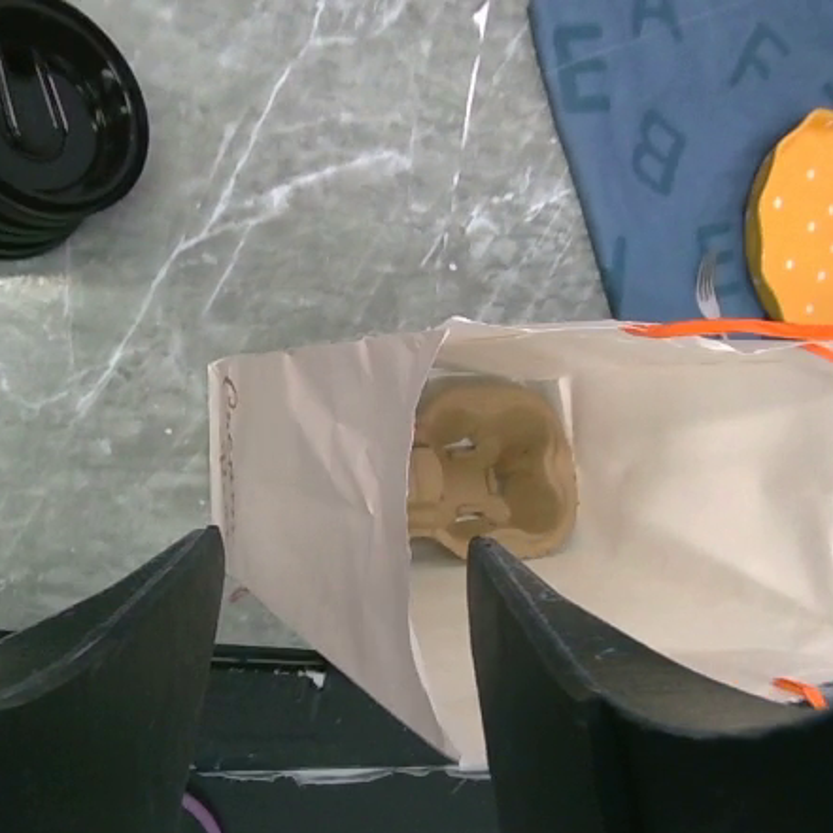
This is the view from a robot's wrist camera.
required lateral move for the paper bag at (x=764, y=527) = Right
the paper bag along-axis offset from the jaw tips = 108 millimetres
